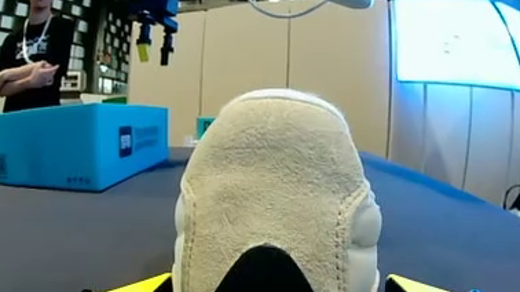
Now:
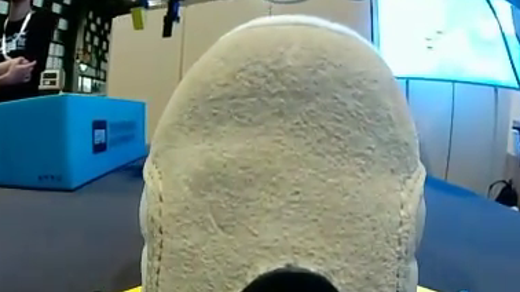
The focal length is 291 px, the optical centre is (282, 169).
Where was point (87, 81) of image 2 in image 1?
[108, 83]
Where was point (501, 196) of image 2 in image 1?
[518, 200]
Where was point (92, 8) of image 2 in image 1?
[112, 10]
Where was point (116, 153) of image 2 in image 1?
[141, 157]
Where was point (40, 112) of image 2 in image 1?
[70, 119]
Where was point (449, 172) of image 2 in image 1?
[467, 177]
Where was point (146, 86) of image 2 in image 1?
[167, 91]
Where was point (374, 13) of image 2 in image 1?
[392, 17]
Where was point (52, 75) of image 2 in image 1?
[74, 77]
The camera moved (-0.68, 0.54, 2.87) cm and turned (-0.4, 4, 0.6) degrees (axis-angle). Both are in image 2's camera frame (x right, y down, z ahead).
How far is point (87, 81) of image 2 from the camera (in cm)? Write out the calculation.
Same point in image 1: (108, 83)
Lens distortion: too large to triangulate
Depth by eye ≈ 474.9 cm
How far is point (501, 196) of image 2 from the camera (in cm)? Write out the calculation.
Same point in image 1: (518, 200)
Lens distortion: too large to triangulate
Depth by eye ≈ 210.0 cm
